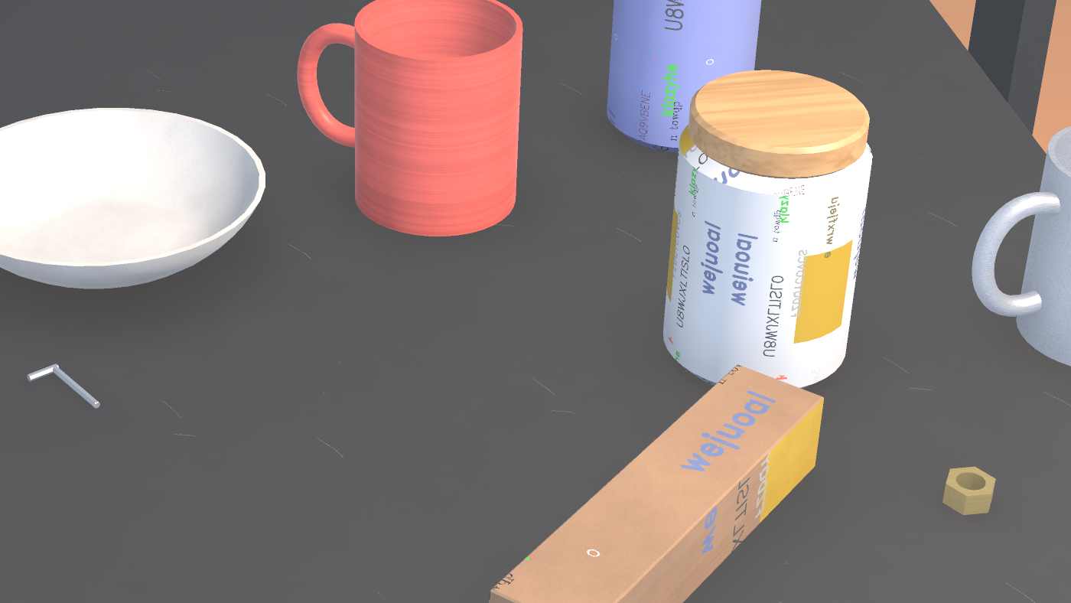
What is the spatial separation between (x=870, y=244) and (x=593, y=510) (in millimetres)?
315

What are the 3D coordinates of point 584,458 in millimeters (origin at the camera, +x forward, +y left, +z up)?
(946, -21, -67)

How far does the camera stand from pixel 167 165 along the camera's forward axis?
111.8 cm

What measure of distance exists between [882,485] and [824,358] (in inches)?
2.93

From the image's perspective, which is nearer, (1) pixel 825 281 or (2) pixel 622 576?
(2) pixel 622 576

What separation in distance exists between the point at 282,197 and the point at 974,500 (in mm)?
398

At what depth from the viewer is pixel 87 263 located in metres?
0.996

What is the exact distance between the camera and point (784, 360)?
0.978m

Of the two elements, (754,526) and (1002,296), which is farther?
(1002,296)

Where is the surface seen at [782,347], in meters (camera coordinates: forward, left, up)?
(0.974, -0.109, -0.020)

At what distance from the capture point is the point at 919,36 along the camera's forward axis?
4.347 feet

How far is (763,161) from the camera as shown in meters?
0.929

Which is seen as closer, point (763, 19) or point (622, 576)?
point (622, 576)

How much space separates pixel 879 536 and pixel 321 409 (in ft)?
0.811

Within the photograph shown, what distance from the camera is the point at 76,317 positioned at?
1024 mm

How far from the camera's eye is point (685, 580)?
86.0 cm

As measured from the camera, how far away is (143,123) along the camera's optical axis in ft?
3.688
